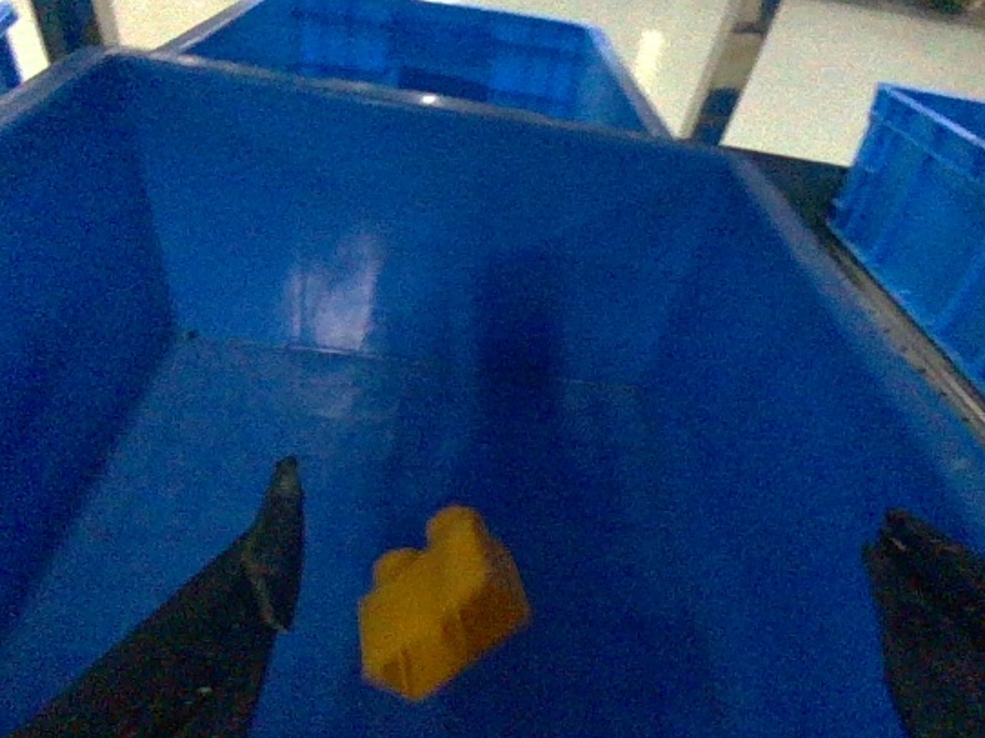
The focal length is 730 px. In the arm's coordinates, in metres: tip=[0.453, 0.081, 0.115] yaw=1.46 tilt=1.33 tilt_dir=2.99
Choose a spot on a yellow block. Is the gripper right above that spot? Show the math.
Yellow block: pixel (444, 602)
Where the gripper would land: below the picture
Error right in the picture ≈ -0.012 m
Error up in the picture ≈ 0.079 m
Picture right, in the arm's axes = (cos(yaw), sin(yaw)) = (cos(1.46), sin(1.46)) = (0.111, 0.994)
Picture up, in the arm's axes = (-sin(yaw), cos(yaw)) = (-0.994, 0.111)
Move = error right · picture right + error up · picture up = -0.012 · (0.111, 0.994) + 0.079 · (-0.994, 0.111) = (-0.080, -0.003) m
Target = tip + move = (0.453, 0.081) + (-0.080, -0.003) = (0.373, 0.078) m
Distance to move = √((-0.080)² + (-0.003)²) = 0.080 m
Lined up (within 0.02 m)? 0.080 ≥ 0.02, so no
